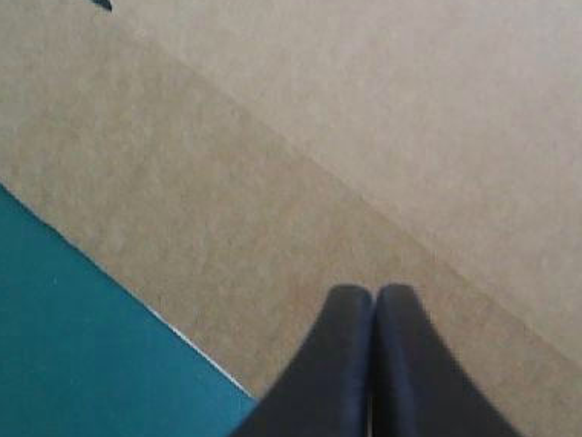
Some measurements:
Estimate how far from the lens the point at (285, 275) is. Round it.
32 centimeters.
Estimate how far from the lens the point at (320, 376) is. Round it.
9 centimeters.
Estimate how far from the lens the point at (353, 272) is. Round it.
32 centimeters.
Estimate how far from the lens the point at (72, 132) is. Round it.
35 centimeters.
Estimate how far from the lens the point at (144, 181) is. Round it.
34 centimeters.
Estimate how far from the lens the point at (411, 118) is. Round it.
32 centimeters.
